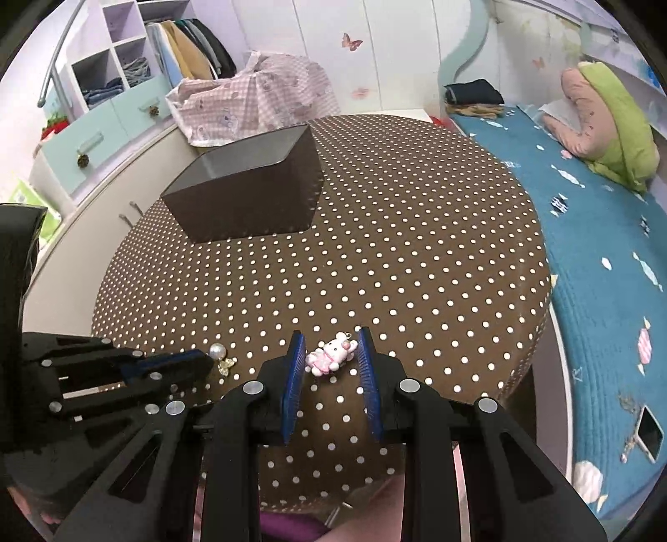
<question>If I'm looking through this camera, how far away is the spot at pixel x=477, y=306? (Unit: cm)</question>
<answer>Approximately 14 cm</answer>
<question>Q: distance between the spot at pixel x=476, y=340 and the spot at pixel x=379, y=220? (Unit: cm)</question>
<answer>Approximately 12 cm</answer>
<question>Range to the spot at pixel x=146, y=218? (Unit: cm)</question>
<answer>Approximately 35 cm</answer>
<question>Find the depth of the spot at pixel x=476, y=340. (Unit: cm)</question>
<answer>Approximately 13 cm</answer>
<question>I want to know how far the spot at pixel x=243, y=336 is from the spot at pixel x=391, y=459. (Unit: cm)</question>
<answer>Approximately 12 cm</answer>
<question>Estimate the extra distance from the camera to the spot at pixel x=382, y=215 compared with the spot at pixel x=243, y=336. (Unit: cm)</question>
<answer>Approximately 5 cm</answer>
<question>Find how much deeper the spot at pixel x=379, y=220 is than the spot at pixel x=391, y=459 in this image. (Unit: cm)</question>
<answer>Approximately 11 cm</answer>
<question>Find the real distance, not the image one, between the spot at pixel x=382, y=215 and the spot at pixel x=477, y=306. (Unit: cm)</question>
<answer>Approximately 11 cm</answer>
